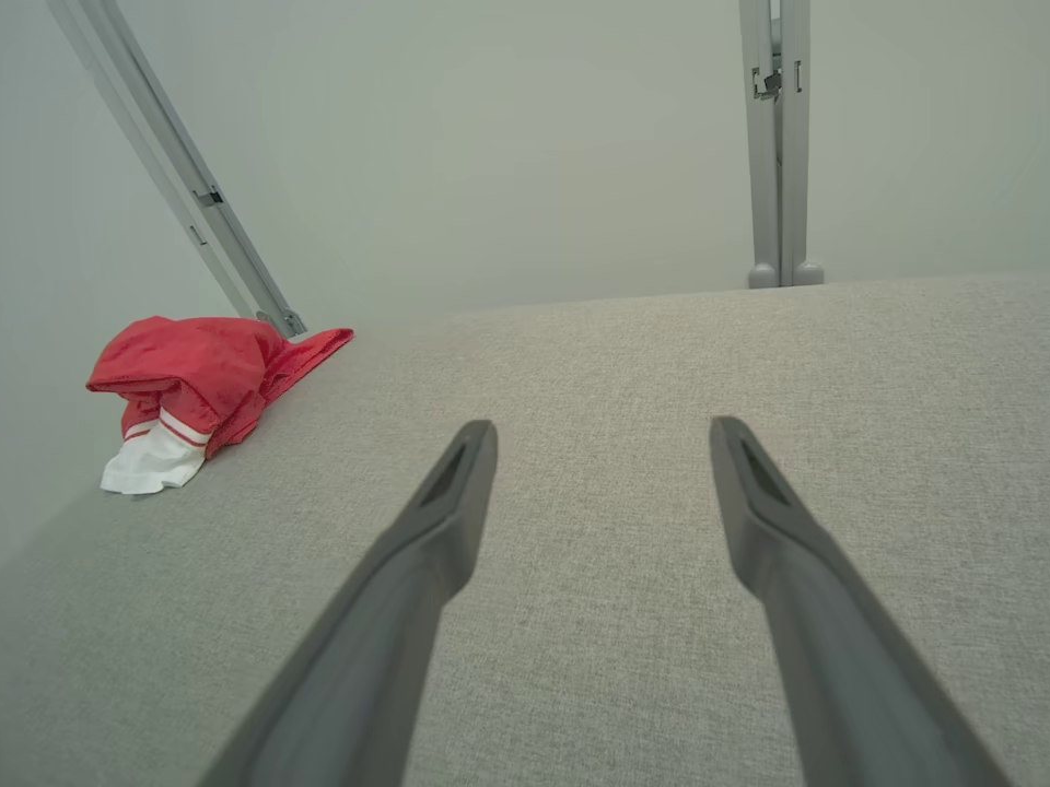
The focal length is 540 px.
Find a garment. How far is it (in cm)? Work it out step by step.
Position in the image: (197, 373)
Edges: (144, 319), (248, 433)
Size in pixels = sqrt((248 - 144)^2 + (433 - 319)^2) = 154 px
Real size ≈ 13.1 cm
Depth = focal length * real size / size in pixels = 540 * 13.1 / 154 = 45.9 cm
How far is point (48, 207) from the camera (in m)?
0.736
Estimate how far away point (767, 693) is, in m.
0.214
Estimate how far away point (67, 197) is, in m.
0.757
